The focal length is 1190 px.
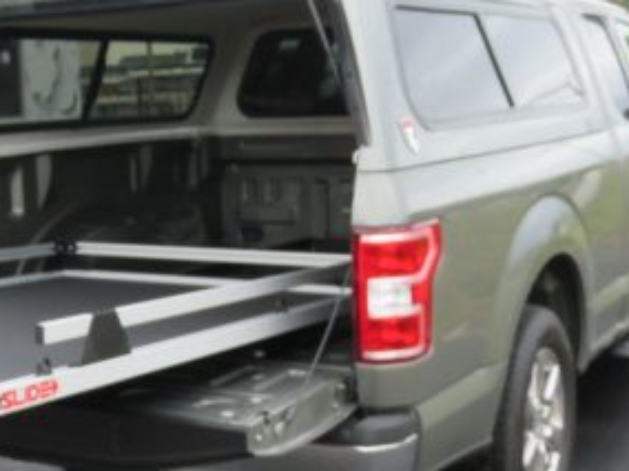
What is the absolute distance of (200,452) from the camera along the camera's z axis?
3.03 meters

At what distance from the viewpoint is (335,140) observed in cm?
525

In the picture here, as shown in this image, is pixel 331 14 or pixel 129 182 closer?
pixel 331 14

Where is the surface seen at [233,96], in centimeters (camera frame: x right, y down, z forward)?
(-39, -67, 567)

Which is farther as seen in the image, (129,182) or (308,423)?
(129,182)

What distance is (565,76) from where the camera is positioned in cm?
517

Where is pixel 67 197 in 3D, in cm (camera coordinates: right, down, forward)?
(-108, -16, 514)

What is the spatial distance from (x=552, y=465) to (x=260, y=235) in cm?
185

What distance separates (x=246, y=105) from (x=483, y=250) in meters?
2.19

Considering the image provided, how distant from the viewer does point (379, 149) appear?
3.37m

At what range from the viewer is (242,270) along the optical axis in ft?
16.4

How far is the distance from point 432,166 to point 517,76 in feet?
4.09

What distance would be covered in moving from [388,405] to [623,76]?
3.15 m

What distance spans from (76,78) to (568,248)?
2.35m

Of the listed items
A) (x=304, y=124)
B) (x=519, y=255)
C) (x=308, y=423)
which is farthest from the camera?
(x=304, y=124)

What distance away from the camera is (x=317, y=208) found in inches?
210

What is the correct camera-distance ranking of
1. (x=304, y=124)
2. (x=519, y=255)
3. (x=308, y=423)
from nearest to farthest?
(x=308, y=423) < (x=519, y=255) < (x=304, y=124)

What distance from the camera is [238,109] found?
565cm

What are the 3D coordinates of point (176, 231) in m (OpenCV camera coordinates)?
(-0.65, -0.02, 5.52)

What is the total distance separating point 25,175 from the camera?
493cm

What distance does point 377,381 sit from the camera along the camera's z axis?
130 inches

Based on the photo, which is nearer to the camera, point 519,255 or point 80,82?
point 519,255

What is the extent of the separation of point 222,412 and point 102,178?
2.44 meters
